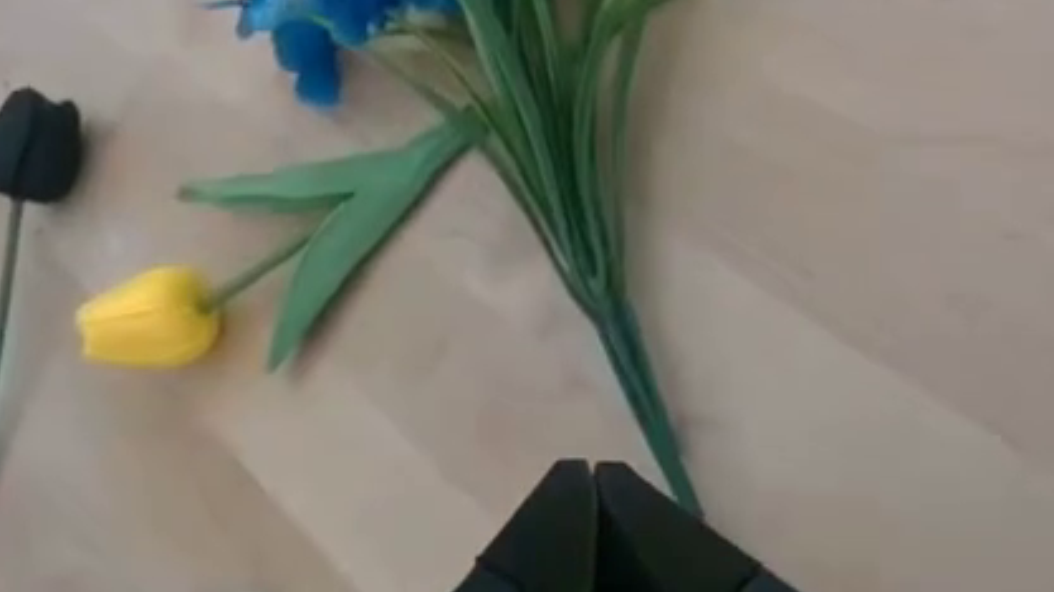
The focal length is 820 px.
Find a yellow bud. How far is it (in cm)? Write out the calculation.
Location: (147, 327)
Endpoints: (83, 345), (203, 305)
Span in the image = sqrt((203 - 83)**2 + (345 - 305)**2) = 126 px
Physical span ~ 4.2 cm
Depth = focal length * physical span / span in the image = 820 * 4.2 / 126 = 27.3 cm
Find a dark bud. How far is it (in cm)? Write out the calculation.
Location: (29, 150)
Endpoints: (13, 198), (48, 101)
Span in the image = sqrt((48 - 13)**2 + (198 - 101)**2) = 103 px
Physical span ~ 4.1 cm
Depth = focal length * physical span / span in the image = 820 * 4.1 / 103 = 32.6 cm
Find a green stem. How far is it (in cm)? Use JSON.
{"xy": [13, 228], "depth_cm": 35.2}
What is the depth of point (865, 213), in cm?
20.3
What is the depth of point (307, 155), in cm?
28.8
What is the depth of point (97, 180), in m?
0.337
